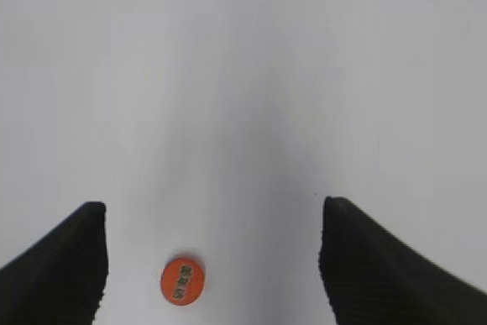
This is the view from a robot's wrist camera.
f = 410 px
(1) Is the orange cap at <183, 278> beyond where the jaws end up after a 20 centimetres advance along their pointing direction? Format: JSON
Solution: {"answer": false}
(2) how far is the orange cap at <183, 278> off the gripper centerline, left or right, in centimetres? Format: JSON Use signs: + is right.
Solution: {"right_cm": -1.9}
